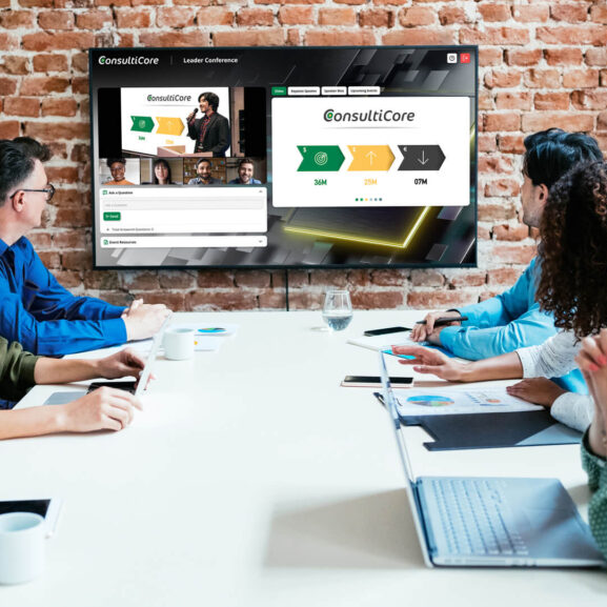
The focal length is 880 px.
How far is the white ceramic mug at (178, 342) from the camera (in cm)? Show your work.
Opposite edges: (161, 344), (195, 344)
True size ≈ 9.2 cm
Size in the image = 195 - 161 = 34 px
Depth = focal length × true size / size in the image = 880 × 9.2 / 34 = 238.1 cm
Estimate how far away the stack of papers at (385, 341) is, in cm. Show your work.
Opposite edges: (347, 343), (411, 337)
True size ≈ 18.9 cm
Size in the image = √((411 - 347)² + (343 - 337)²) = 64 px
Depth = focal length × true size / size in the image = 880 × 18.9 / 64 = 259.9 cm
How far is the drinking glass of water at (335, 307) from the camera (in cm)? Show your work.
Opposite edges: (337, 288), (337, 331)
True size ≈ 12.7 cm
Size in the image = 331 - 288 = 43 px
Depth = focal length × true size / size in the image = 880 × 12.7 / 43 = 259.9 cm
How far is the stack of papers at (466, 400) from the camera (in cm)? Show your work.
Opposite edges: (397, 413), (540, 406)
True size ≈ 30.2 cm
Size in the image = √((540 - 397)² + (413 - 406)²) = 143 px
Depth = focal length × true size / size in the image = 880 × 30.2 / 143 = 185.8 cm
